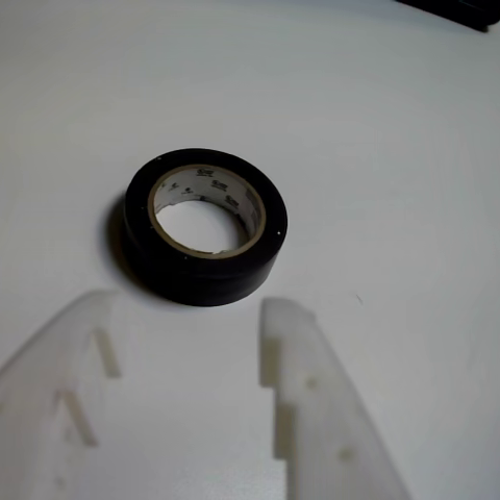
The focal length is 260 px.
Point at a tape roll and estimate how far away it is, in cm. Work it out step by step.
Location: (201, 265)
Opposite edges: (126, 191), (273, 261)
Span in the image = √((273 − 126)² + (261 − 191)²) = 163 px
Physical span ≈ 14.7 cm
Depth = focal length × physical span / span in the image = 260 × 14.7 / 163 = 23.4 cm
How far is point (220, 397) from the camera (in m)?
0.22
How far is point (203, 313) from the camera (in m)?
0.24
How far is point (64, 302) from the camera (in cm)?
24.0
